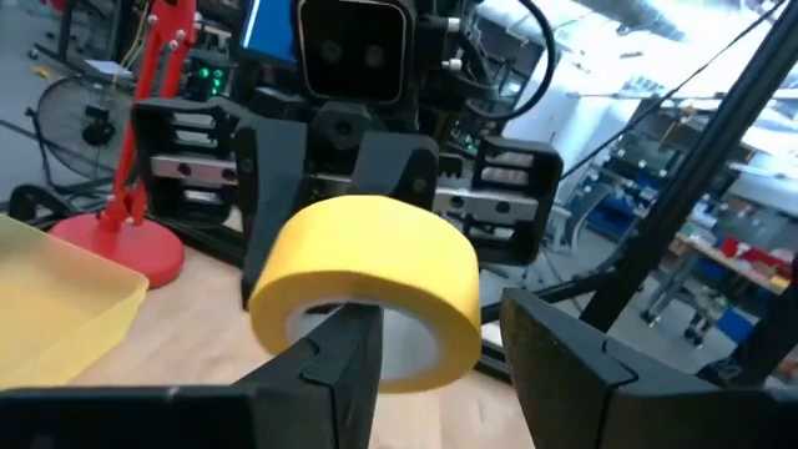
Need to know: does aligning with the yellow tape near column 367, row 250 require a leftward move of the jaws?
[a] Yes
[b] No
a
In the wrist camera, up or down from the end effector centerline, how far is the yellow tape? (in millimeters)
Up 20mm.
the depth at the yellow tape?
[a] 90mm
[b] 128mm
a
